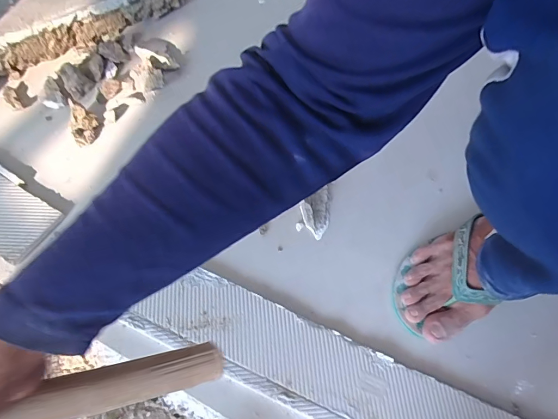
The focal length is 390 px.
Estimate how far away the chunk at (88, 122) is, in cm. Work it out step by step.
Edge pixels: (81, 104), (81, 147)
Physical size ≈ 5.8 cm
Apparent size = 147 - 104 = 43 px
Distance = focal length × physical size / apparent size = 390 × 5.8 / 43 = 52.6 cm
